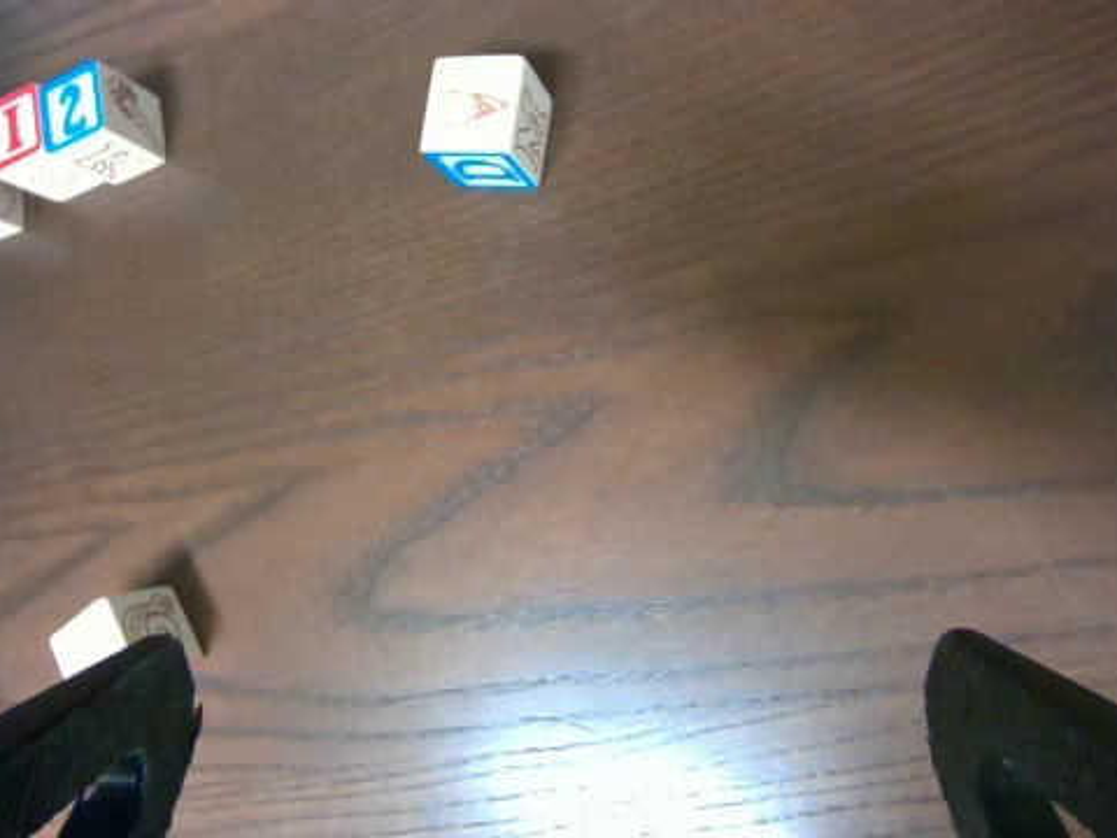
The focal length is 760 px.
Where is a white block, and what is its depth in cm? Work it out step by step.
Pixel: (487, 126)
Endpoints: (486, 57), (486, 189)
Size in pixels = 189 - 57 = 132 px
Actual size ~ 3.9 cm
Depth = focal length * actual size / size in pixels = 760 * 3.9 / 132 = 22.5 cm
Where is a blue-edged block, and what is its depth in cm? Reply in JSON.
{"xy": [492, 173], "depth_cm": 23.8}
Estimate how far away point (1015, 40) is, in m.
0.205
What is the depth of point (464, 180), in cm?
24.6
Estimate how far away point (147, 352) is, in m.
0.293
